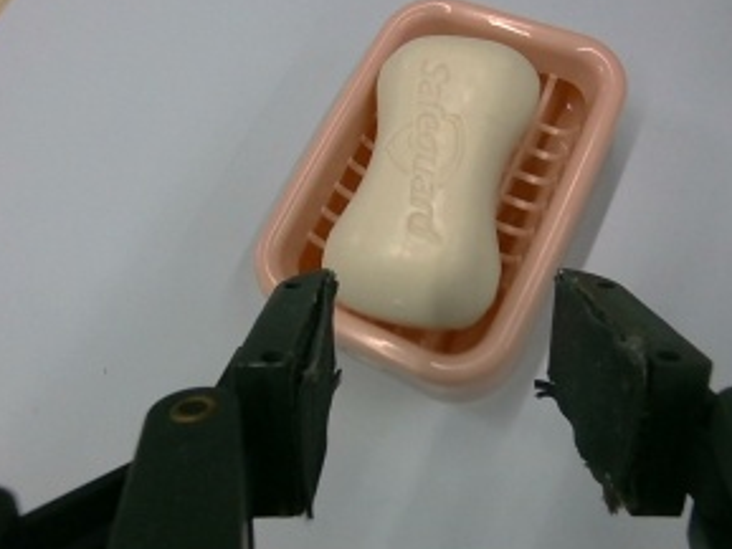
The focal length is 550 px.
Out of the spot at pixel [515, 67] and the spot at pixel [122, 163], which one is the farther away?
the spot at pixel [122, 163]
So how far away from us is the pink soap dish near [591, 160] in this picture in inches?
around 6.4 inches
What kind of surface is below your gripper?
A plain, pale, smooth surface
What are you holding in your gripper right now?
Nothing, it's open and empty
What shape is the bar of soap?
Oblong, narrower in the middle
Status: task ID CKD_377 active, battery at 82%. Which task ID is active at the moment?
The active task ID is CKD_377.
